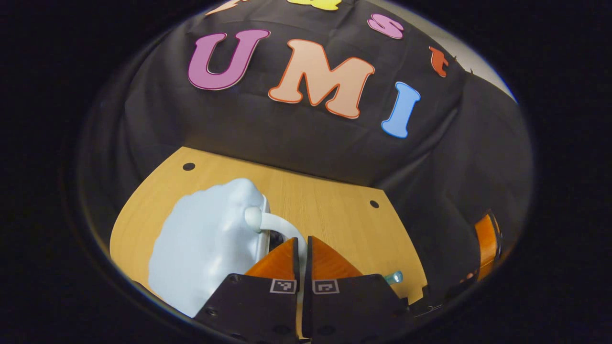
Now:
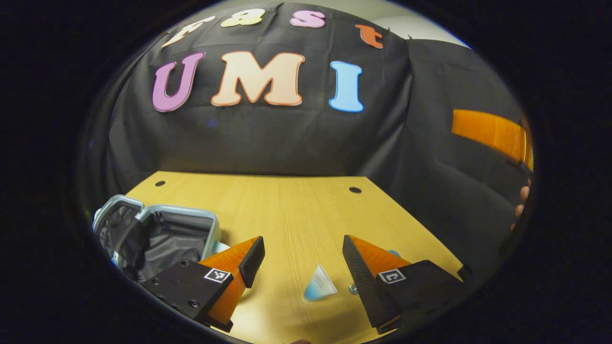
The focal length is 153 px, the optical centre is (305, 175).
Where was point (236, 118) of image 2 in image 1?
[290, 116]
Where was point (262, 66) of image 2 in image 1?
[332, 67]
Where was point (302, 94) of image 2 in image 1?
[361, 109]
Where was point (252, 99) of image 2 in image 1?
[313, 102]
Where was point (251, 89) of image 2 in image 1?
[315, 90]
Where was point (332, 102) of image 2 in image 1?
[384, 123]
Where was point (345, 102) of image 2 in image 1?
[395, 126]
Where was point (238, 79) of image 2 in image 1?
[303, 75]
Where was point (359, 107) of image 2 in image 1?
[404, 133]
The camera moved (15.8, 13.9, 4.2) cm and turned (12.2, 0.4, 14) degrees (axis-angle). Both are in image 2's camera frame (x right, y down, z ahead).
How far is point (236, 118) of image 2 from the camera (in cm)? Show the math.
Match in image 1: (290, 116)
Lens distortion: too large to triangulate
Depth by eye ≈ 49.8 cm
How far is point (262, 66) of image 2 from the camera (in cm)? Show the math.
Match in image 1: (332, 67)
Lens distortion: too large to triangulate
Depth by eye ≈ 41.7 cm
